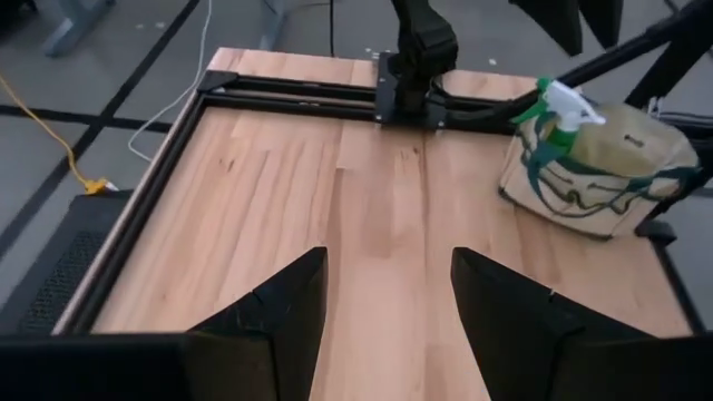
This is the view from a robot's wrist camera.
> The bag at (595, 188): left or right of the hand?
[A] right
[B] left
[A] right
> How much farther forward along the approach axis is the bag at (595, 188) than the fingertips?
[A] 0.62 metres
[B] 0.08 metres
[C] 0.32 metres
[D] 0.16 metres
[C] 0.32 metres
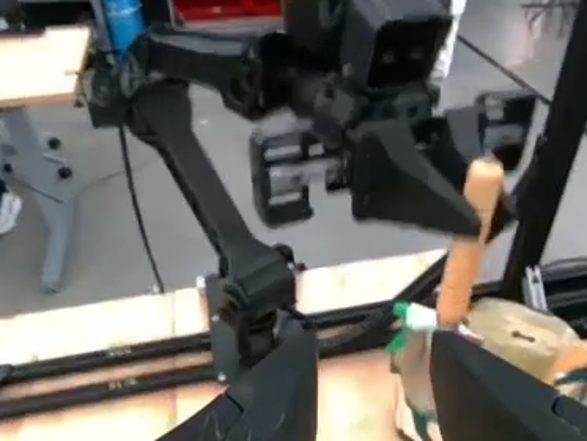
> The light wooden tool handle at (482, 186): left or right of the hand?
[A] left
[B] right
[B] right
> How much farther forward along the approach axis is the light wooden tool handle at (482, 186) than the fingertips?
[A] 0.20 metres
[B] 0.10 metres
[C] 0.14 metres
[C] 0.14 metres
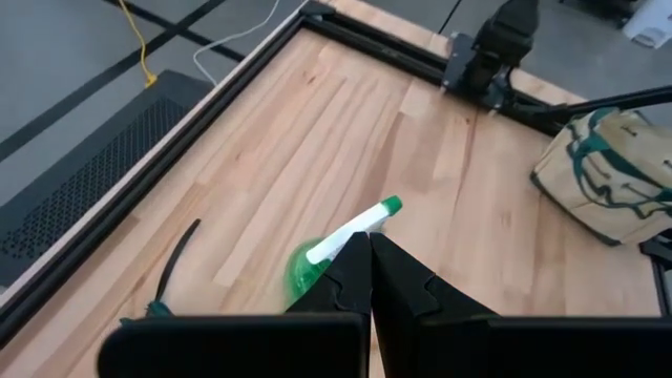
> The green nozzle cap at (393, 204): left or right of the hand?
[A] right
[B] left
[A] right
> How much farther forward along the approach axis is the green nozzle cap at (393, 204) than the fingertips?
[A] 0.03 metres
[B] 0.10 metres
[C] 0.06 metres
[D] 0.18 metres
[D] 0.18 metres
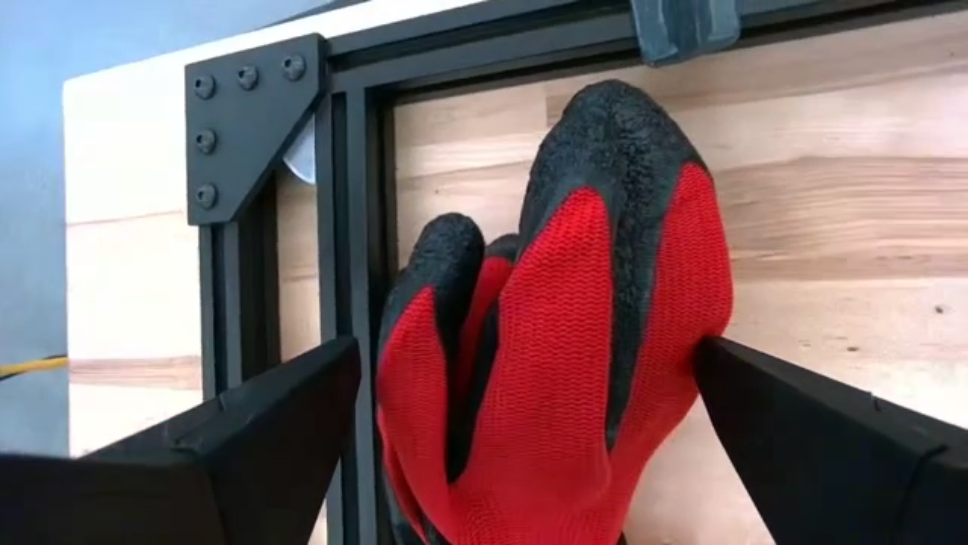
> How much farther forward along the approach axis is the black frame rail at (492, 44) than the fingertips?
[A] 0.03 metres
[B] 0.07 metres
[B] 0.07 metres
